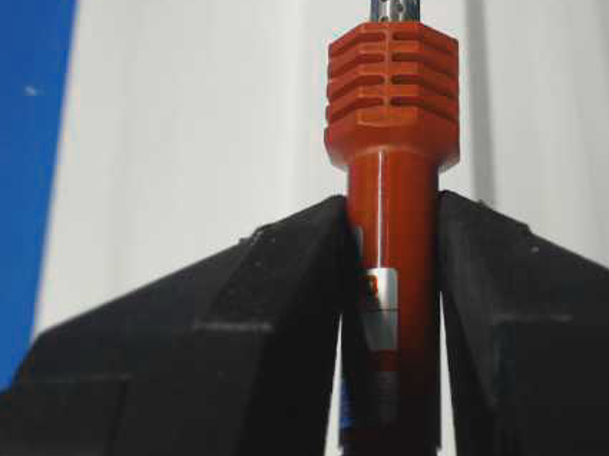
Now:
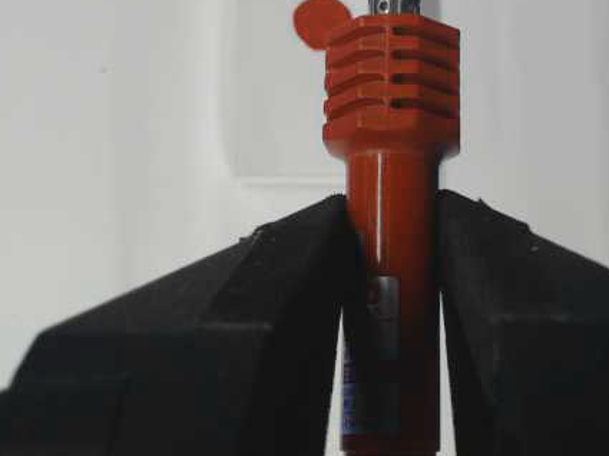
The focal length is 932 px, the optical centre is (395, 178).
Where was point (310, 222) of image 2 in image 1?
on the gripper
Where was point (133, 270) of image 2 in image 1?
out of view
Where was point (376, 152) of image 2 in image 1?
moved
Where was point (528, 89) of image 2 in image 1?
out of view
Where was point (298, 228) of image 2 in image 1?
on the gripper
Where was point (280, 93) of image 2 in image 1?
hidden
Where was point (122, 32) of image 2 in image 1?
hidden
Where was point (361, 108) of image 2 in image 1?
moved
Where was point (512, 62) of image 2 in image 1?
hidden
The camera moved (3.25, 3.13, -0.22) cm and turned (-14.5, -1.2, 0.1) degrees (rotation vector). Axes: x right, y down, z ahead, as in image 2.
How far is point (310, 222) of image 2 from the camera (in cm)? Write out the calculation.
Same point in image 1: it moves with the camera, so can't triangulate
Estimated depth ~ 13.3 cm
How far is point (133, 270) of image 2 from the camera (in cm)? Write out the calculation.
Same point in image 1: out of view, so can't triangulate
Estimated depth ~ 29.2 cm
